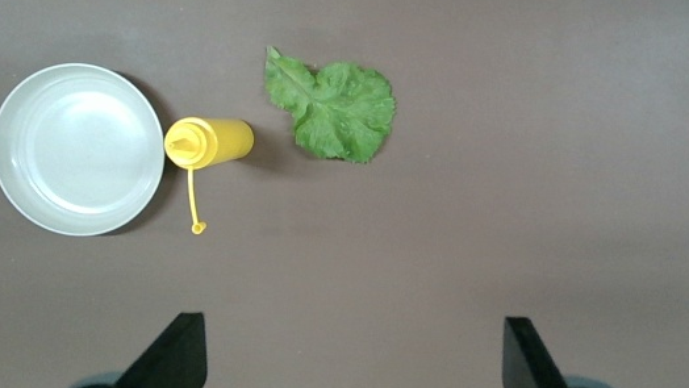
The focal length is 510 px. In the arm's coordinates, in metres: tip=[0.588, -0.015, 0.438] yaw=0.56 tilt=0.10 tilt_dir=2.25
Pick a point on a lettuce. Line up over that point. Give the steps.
Lettuce: pixel (338, 108)
Going straight down, the gripper lands at: (384, 187)
Offset right in the picture ≈ -0.053 m
Offset up in the picture ≈ 0.093 m
Picture right, in the arm's axes = (cos(yaw), sin(yaw)) = (cos(0.56), sin(0.56)) = (0.847, 0.531)
Picture up, in the arm's axes = (-sin(yaw), cos(yaw)) = (-0.531, 0.847)
Move = offset right · picture right + offset up · picture up = -0.053 · (0.847, 0.531) + 0.093 · (-0.531, 0.847) = (-0.094, 0.051) m
Target = tip + move = (0.588, -0.015) + (-0.094, 0.051) = (0.494, 0.036) m
Distance to move = √((-0.094)² + 0.051²) = 0.107 m
Lined up already (within 0.02 m)? 0.107 ≥ 0.02, so no
